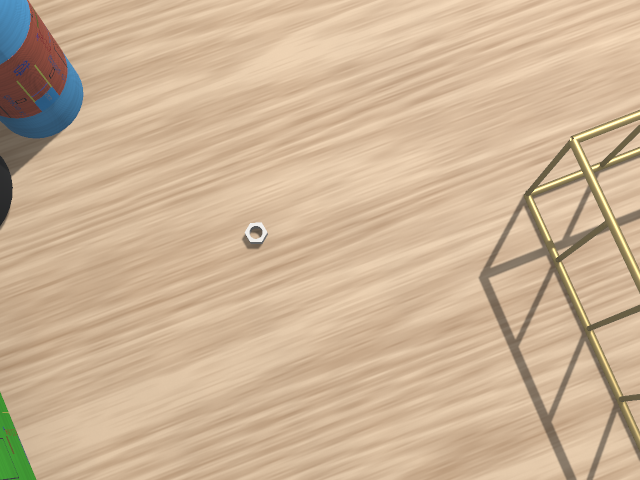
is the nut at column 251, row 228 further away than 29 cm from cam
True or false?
True

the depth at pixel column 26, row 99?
55.1 cm from the camera.

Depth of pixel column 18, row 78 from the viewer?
It's roughly 52.5 cm from the lens.

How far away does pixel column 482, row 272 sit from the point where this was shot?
About 59.4 cm from the camera.

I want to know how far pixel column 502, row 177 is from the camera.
60.7 cm.

